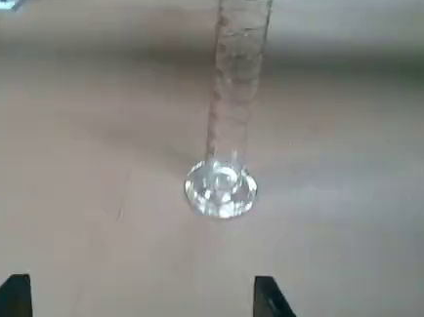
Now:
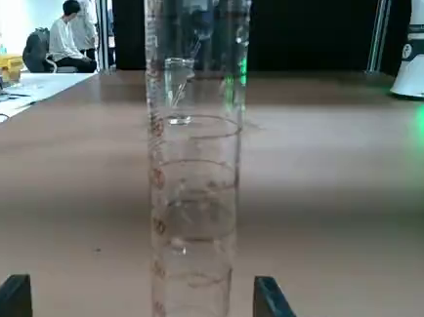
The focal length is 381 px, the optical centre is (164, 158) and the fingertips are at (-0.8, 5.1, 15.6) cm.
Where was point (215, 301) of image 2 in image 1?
[244, 112]
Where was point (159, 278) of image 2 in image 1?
[215, 102]
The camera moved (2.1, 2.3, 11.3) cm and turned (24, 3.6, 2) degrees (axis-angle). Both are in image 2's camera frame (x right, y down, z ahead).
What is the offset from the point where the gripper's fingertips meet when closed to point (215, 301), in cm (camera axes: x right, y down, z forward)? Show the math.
Match in image 1: (244, 112)
Lens distortion: small, but there's too little parallax to triangulate reliably
Depth ~ 13.7 cm
Right of the camera = (x - centre x) * depth / focal length = (215 - 164) * 13.7 / 381 = 1.8 cm
Down from the camera = (y - centre y) * depth / focal length = (301 - 158) * 13.7 / 381 = 5.1 cm
From the fingertips = (right, down, depth) - fingertips = (1.8, 5.1, 13.7) - (-0.8, 5.1, 15.6) = (2.6, 0.0, -1.9) cm
Between the fingers? maybe
